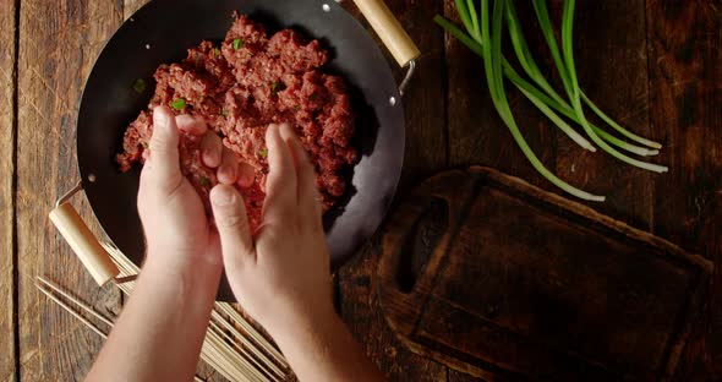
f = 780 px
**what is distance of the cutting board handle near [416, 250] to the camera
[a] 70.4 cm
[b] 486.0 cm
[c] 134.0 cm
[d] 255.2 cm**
a

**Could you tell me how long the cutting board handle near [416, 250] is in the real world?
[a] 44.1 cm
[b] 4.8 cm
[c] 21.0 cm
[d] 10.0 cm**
d

